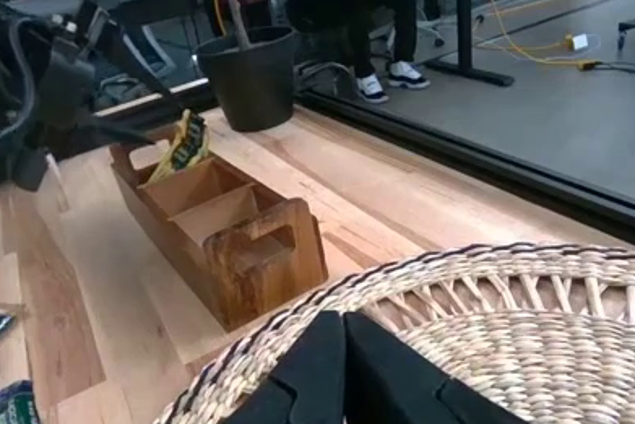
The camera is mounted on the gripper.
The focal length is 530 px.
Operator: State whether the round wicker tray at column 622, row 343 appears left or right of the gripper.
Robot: right
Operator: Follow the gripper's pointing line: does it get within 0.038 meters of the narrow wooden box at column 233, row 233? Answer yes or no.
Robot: No.
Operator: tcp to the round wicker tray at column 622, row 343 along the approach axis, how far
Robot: Roughly 13.0 centimeters ahead of the tips.
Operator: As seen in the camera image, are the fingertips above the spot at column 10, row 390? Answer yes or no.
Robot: Yes.
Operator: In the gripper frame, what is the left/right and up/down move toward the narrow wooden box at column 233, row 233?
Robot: Move 5.0 centimeters left and 4.9 centimeters down.
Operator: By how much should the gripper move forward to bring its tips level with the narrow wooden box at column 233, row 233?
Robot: 19.6 centimeters ahead.
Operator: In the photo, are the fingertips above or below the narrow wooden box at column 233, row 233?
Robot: The fingertips appear below the narrow wooden box at column 233, row 233 in the photo.
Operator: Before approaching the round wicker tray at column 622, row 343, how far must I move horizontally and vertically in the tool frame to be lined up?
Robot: The gripper should go 15.0 centimeters right and 8.4 centimeters down.
